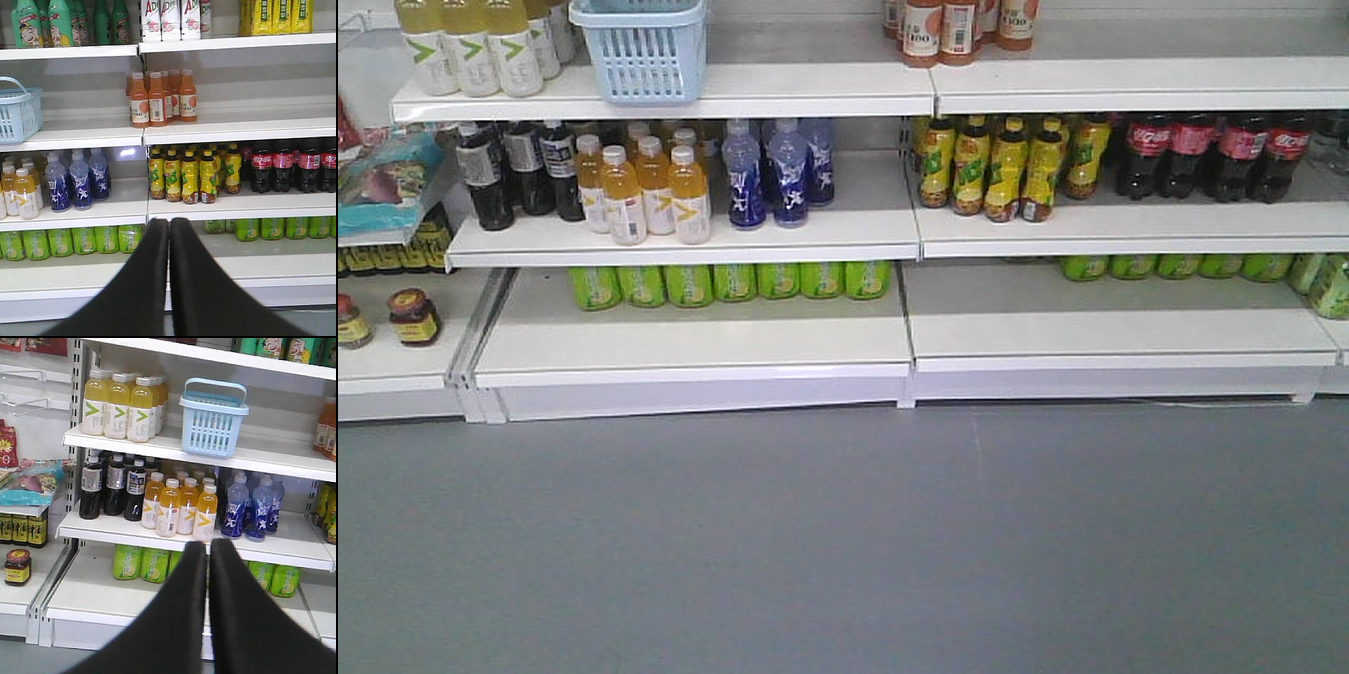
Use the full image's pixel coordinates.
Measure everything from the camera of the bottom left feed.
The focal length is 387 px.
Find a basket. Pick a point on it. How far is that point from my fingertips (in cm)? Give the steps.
Where the fingertips would meet: at (207, 566), depth: about 12.0 cm
Basket: at (211, 418), depth: about 95.9 cm
Ahead = object depth - fingertip depth = 95.9 - 12.0 = 83.9 cm
Right of the fingertips: about 1.2 cm
Down from the fingertips: about -15.8 cm
Total distance = sqrt(ahead^2 + right^2 + down^2) = sqrt(83.9^2 + 1.2^2 + (-15.8)^2) = 85.4 cm
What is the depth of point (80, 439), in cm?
101.8
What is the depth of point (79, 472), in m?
1.237
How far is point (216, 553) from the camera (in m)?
0.095
